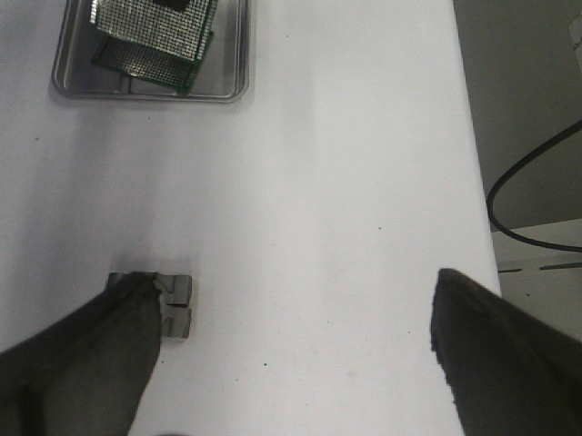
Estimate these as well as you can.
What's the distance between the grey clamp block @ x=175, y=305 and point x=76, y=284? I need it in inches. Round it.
3
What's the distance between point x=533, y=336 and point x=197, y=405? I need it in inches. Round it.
10
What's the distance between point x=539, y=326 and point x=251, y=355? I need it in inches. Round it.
9
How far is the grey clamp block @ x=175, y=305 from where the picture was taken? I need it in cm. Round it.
28
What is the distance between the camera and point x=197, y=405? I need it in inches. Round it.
11
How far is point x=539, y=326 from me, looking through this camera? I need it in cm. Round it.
8
